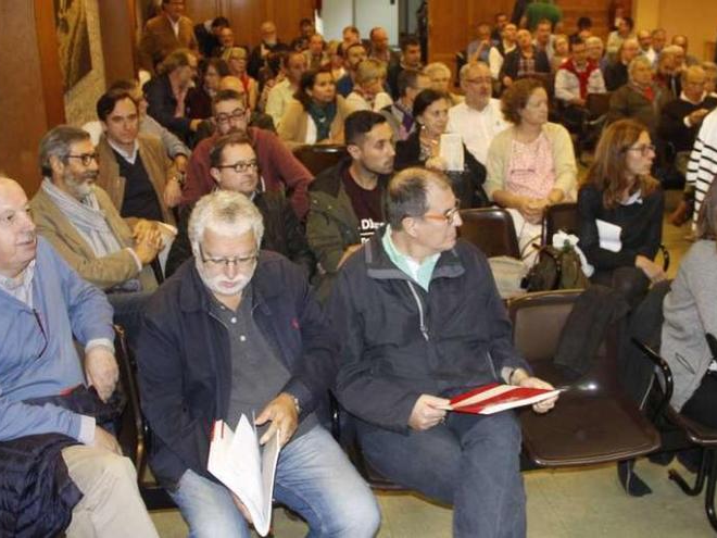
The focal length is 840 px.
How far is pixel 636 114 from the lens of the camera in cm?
747

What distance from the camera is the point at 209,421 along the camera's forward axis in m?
2.60

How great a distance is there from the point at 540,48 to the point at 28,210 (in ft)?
32.2

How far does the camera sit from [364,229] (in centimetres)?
395

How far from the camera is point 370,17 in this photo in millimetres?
18399

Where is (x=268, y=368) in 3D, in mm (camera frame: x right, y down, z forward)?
(-284, 318, 2700)

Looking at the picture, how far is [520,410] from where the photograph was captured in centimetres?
296

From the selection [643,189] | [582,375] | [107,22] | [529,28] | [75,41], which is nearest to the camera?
[582,375]

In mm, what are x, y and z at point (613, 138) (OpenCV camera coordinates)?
(1191, -610, 3895)

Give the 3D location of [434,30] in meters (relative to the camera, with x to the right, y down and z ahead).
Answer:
(1.33, -4.19, 14.81)

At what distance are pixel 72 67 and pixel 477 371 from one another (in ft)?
13.9

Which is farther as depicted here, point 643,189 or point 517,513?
point 643,189

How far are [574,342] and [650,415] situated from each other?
399mm

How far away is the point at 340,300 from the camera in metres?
2.77

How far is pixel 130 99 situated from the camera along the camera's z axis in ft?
14.8

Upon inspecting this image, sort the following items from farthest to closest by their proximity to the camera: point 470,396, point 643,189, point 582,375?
point 643,189 > point 582,375 > point 470,396

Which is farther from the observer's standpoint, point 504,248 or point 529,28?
point 529,28

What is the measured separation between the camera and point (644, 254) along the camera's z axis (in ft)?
13.1

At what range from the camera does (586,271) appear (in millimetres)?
4030

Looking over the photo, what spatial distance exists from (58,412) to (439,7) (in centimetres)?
1333

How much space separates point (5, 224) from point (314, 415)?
1104mm

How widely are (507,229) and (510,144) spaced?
3.09ft

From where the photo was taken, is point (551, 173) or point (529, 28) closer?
point (551, 173)
